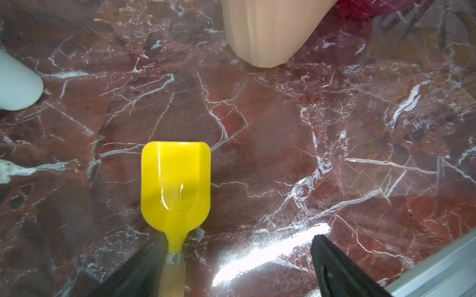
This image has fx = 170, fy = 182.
Query: Relative to the gripper, how far over to the left or right is the yellow shovel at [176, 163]?
Result: left 6.2 centimeters
Query: Let me know the depth of the yellow shovel.
Result: 16.9 centimeters
